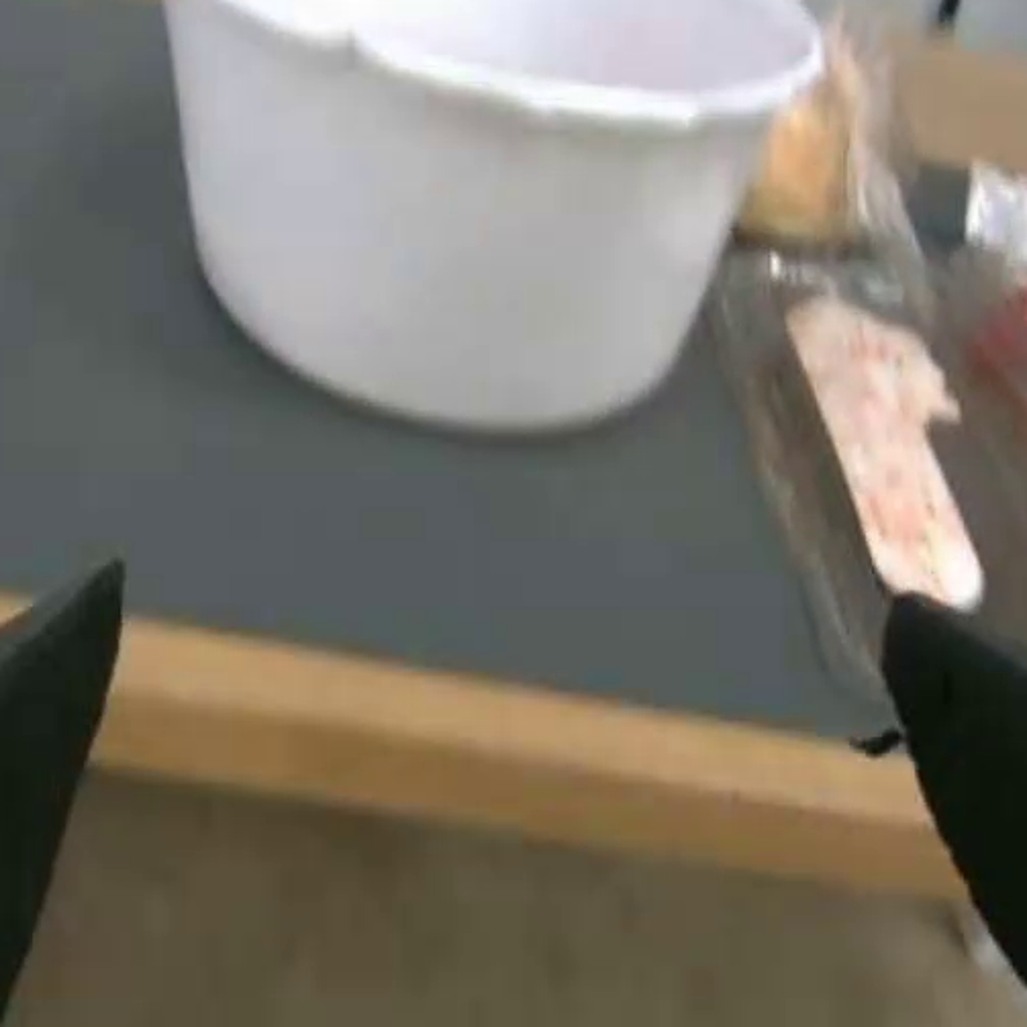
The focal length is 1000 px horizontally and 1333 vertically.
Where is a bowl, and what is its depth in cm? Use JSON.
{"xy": [478, 141], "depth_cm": 25.8}
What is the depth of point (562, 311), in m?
0.293
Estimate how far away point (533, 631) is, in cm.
27.2
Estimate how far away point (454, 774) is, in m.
0.253
